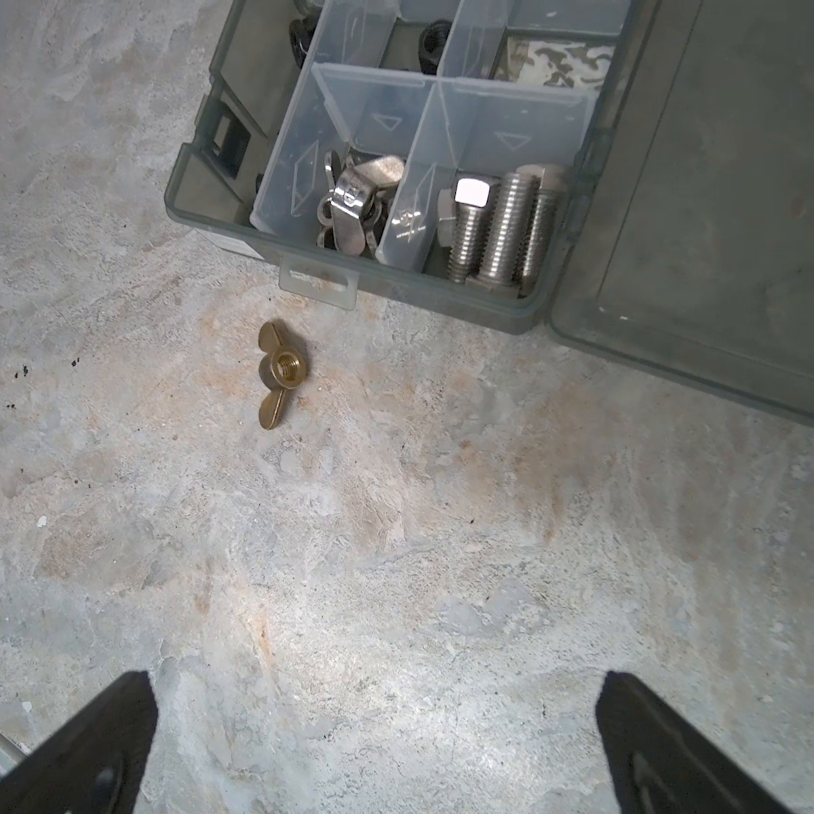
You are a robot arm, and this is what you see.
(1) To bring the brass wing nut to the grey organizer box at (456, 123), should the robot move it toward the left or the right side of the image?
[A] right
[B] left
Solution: [A] right
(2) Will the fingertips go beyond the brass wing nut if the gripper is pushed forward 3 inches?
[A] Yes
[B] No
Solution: [B] No
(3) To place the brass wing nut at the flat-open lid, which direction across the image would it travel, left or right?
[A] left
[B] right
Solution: [B] right
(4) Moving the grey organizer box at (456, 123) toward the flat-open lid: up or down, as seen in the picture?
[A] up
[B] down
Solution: [B] down
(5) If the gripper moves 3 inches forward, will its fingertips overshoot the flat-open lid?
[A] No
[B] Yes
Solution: [A] No
